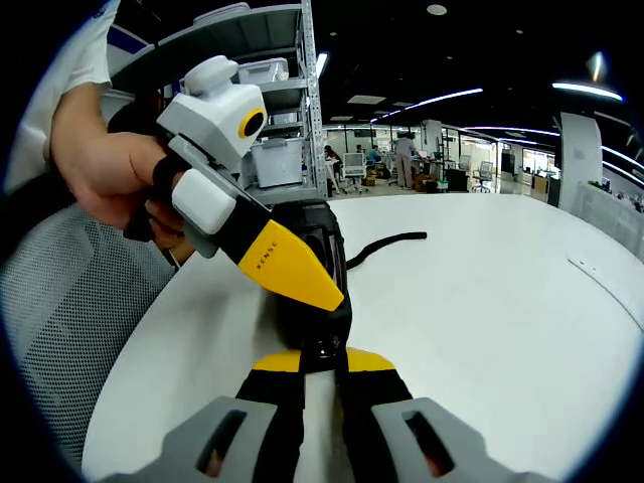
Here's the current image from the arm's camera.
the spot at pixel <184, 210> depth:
3.4 inches
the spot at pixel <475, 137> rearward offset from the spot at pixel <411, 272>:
167.5 inches
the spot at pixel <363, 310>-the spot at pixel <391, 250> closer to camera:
the spot at pixel <363, 310>
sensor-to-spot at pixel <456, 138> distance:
184.0 inches
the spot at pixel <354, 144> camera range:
214.7 inches
